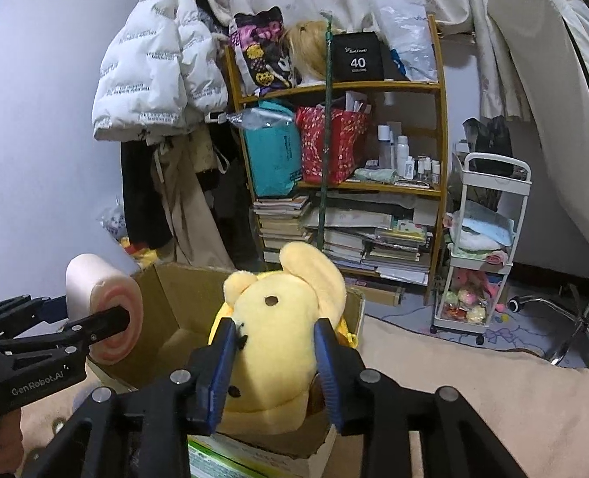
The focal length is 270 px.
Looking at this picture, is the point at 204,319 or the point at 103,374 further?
the point at 204,319

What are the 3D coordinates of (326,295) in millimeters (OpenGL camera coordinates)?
(15, -27, -127)

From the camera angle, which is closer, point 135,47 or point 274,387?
point 274,387

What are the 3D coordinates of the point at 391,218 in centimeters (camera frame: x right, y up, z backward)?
(33.5, 7.5, -89.0)

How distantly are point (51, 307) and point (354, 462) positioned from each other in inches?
11.27

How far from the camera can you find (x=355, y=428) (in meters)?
0.06

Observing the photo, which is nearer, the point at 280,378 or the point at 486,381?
the point at 280,378

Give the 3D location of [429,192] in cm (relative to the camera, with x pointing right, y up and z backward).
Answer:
(41.1, 14.7, -73.8)

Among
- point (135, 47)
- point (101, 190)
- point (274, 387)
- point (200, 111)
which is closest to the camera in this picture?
point (274, 387)

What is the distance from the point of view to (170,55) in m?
0.62

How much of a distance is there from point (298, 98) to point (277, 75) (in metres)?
0.11

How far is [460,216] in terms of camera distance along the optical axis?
590 millimetres

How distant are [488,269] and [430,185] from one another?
319 millimetres

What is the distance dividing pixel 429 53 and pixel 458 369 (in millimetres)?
779

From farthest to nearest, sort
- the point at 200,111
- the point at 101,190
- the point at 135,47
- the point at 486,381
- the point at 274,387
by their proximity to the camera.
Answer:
the point at 101,190, the point at 200,111, the point at 135,47, the point at 486,381, the point at 274,387

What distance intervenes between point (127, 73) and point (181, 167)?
443mm

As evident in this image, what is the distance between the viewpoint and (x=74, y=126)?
790 mm

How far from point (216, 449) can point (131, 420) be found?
12.7 cm

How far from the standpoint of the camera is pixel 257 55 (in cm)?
72.9

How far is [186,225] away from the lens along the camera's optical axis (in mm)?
1056

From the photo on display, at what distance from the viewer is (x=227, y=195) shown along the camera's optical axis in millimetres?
1107

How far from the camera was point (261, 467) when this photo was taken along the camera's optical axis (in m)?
0.12

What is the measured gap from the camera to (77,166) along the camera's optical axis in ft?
2.77
